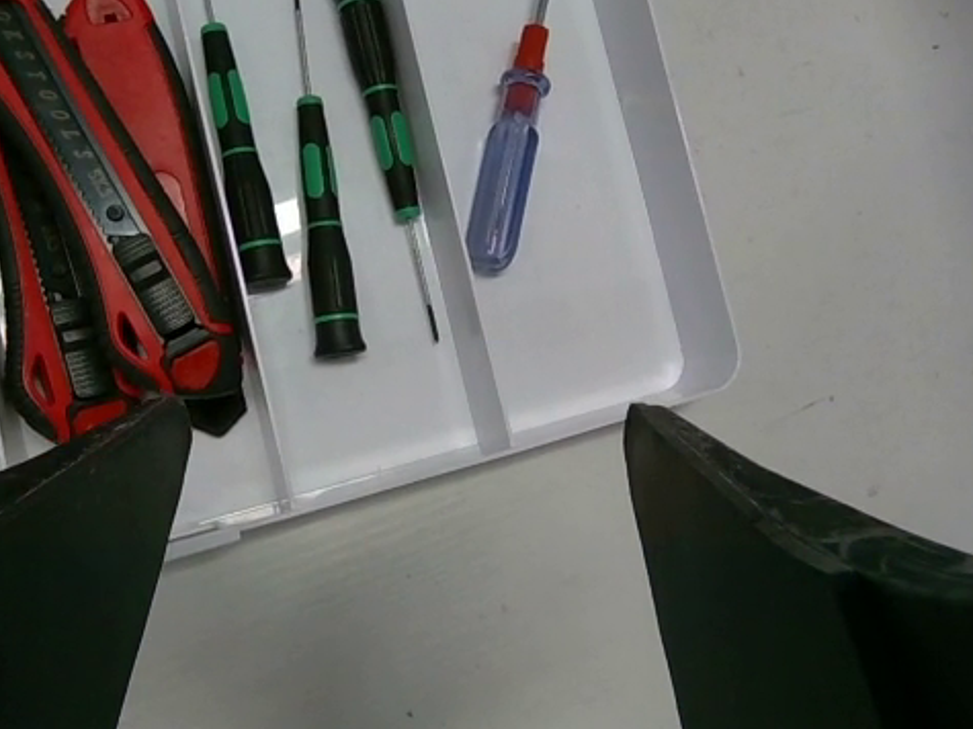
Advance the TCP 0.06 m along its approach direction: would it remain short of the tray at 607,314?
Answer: Yes.
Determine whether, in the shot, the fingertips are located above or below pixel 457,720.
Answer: Above.
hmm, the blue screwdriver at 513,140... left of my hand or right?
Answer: Right.
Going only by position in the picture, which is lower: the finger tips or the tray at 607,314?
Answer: The finger tips.
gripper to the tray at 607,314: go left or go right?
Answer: Right.
